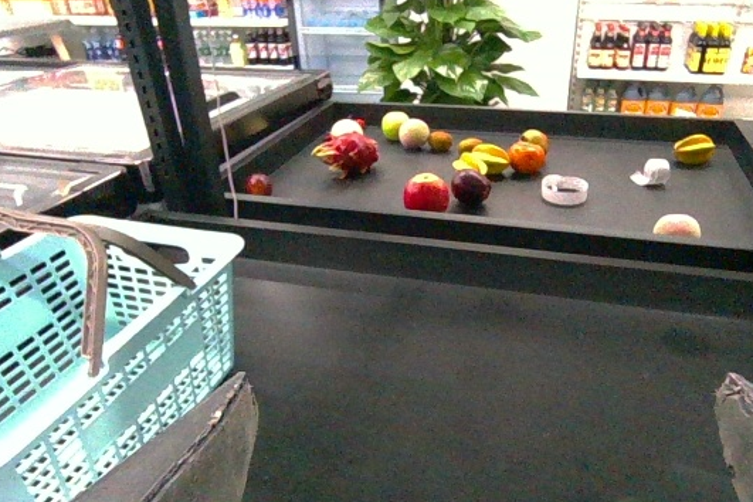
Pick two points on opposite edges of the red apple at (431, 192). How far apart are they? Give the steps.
True span ≈ 8.9 cm
Edges: (404, 192), (448, 192)
Apparent span = 448 − 404 = 44 px
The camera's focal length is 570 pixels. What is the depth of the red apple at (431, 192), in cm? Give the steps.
Depth = focal length × true span ÷ apparent span = 570 × 8.9 ÷ 44 = 115.3 cm
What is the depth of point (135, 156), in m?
1.127
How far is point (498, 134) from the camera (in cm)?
160.7
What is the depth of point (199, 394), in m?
0.674
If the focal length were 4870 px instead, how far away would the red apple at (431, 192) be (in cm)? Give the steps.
Depth = focal length × true span ÷ apparent span = 4870 × 8.9 ÷ 44 = 985.1 cm
